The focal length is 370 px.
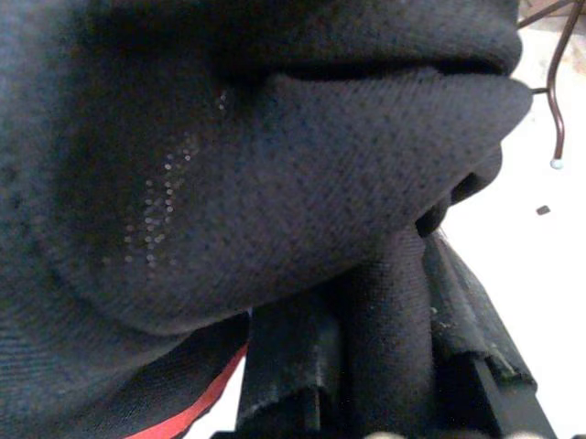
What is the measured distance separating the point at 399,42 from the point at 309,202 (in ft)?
0.085

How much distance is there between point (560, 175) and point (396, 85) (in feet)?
3.844

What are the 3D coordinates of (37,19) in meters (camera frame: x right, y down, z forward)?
(-0.035, -0.027, 0.050)

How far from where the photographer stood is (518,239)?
88.9cm

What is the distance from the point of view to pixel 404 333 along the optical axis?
54 mm

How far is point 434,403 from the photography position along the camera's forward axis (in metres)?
0.054

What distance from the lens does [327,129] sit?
0.169ft

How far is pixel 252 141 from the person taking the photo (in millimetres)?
52

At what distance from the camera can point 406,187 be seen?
0.052m

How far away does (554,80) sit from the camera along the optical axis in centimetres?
90.1

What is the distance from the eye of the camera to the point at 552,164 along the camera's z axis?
985 millimetres

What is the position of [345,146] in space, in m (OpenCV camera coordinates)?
(0.007, -0.010, 0.051)

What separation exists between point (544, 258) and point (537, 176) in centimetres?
23.9

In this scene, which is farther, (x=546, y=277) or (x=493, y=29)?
(x=546, y=277)

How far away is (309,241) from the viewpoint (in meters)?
0.051

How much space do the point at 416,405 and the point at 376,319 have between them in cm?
1.3

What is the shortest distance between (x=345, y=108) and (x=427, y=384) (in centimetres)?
4.2

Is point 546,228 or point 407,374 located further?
point 546,228

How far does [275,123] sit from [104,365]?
0.158ft

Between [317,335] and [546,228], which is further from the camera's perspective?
[546,228]

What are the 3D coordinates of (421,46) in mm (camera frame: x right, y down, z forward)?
(18, -24, 52)
